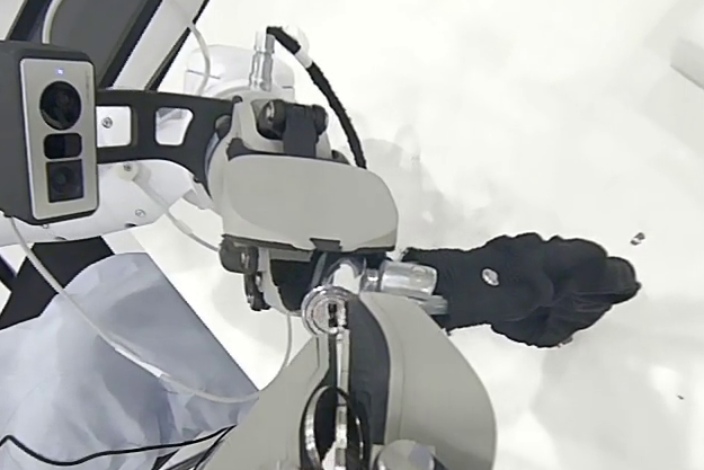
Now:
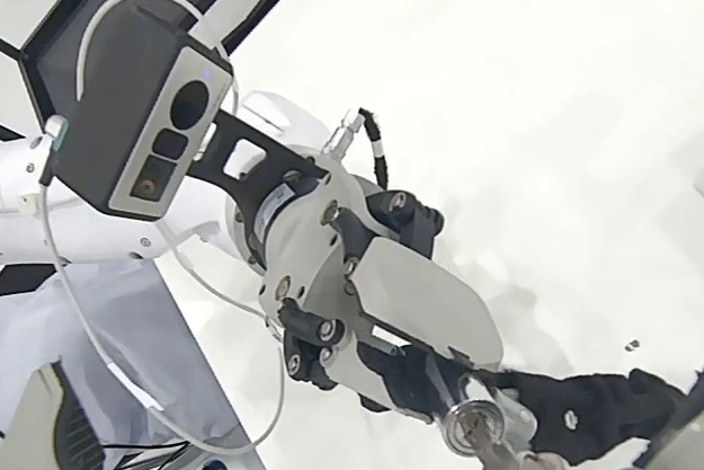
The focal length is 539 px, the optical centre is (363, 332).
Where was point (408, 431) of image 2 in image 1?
hidden
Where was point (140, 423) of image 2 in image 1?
[167, 421]
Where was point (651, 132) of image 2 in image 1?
[618, 22]
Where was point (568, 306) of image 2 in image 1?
[565, 213]
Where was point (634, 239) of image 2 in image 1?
[620, 132]
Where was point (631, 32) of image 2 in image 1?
out of view
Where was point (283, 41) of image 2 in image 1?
[235, 13]
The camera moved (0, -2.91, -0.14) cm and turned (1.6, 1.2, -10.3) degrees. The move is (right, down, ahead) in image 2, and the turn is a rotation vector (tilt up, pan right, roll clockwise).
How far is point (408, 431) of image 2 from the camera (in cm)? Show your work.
Same point in image 1: hidden, so can't triangulate
Depth by eye: about 42.2 cm
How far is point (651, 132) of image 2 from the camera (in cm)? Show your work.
Same point in image 1: (618, 22)
Lens distortion: too large to triangulate
Depth by eye: about 37.5 cm
